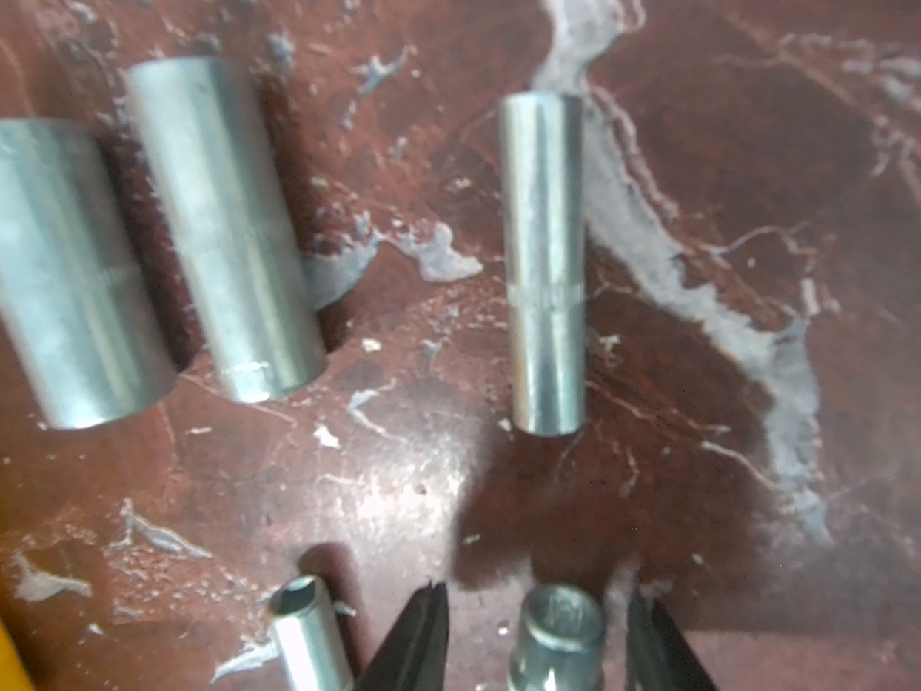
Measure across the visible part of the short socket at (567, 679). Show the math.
Actual span ≈ 1.8 cm
Edges: (507, 673), (603, 683)
Span in the image = sqrt((603 - 507)^2 + (683 - 673)^2) = 97 px
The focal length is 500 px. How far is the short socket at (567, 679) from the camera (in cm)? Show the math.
Depth = focal length * actual span / span in the image = 500 * 1.8 / 97 = 9.3 cm
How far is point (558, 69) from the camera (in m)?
0.07
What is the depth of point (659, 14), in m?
0.07
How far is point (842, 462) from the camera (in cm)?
8.3
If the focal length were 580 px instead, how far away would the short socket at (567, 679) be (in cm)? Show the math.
Depth = focal length * actual span / span in the image = 580 * 1.8 / 97 = 10.8 cm
